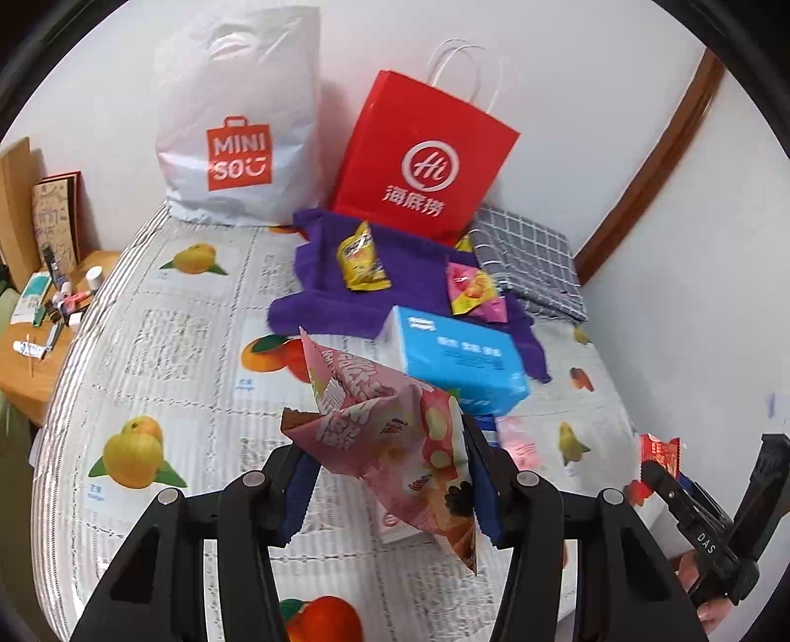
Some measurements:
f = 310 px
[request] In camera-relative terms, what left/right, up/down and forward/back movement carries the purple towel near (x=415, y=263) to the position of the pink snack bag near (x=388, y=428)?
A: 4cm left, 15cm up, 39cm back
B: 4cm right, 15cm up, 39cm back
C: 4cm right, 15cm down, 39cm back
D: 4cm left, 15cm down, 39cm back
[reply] D
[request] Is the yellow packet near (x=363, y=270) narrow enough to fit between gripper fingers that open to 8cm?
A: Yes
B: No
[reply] A
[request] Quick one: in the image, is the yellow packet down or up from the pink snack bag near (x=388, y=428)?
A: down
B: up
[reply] B
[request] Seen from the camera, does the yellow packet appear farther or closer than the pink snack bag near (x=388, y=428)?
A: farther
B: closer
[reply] A
